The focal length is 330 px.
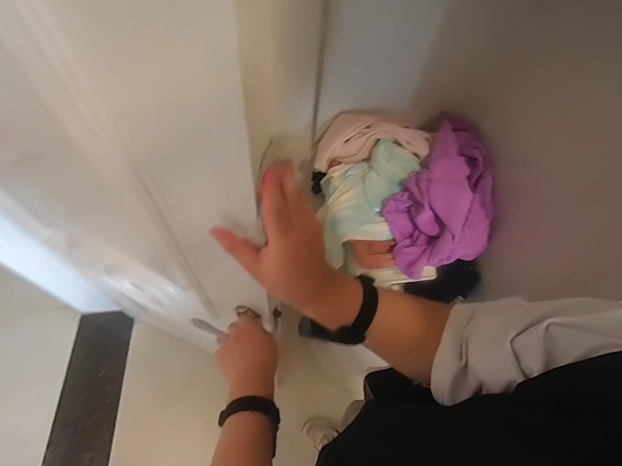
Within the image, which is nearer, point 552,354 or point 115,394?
point 552,354

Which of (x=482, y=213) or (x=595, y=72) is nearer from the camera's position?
(x=595, y=72)

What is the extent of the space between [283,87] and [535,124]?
63.8cm

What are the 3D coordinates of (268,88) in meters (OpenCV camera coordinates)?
(-0.120, -0.406, 0.914)

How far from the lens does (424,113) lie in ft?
3.282

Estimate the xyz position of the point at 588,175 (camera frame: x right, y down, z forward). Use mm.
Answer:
(388, -81, 456)

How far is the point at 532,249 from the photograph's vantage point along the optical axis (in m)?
0.659

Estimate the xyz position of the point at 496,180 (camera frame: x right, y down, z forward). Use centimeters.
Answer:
(39.6, -11.2, 69.5)

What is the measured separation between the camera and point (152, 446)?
132.1 centimetres

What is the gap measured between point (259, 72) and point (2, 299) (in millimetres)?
1600

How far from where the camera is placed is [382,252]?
783mm

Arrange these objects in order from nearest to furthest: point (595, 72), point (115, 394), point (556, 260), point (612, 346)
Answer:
point (612, 346), point (595, 72), point (556, 260), point (115, 394)

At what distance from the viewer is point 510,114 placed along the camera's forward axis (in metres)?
0.547

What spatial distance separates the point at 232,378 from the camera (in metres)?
0.489

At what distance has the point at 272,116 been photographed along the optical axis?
3.105 feet

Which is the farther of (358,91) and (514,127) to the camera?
(358,91)

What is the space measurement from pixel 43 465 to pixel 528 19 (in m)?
1.807

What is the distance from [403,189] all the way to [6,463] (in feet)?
5.515

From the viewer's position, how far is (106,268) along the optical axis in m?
0.841

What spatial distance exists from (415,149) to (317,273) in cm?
59.8

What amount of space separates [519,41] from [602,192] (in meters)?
0.243

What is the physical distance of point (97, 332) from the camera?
148.7 cm

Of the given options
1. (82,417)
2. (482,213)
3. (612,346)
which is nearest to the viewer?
(612,346)
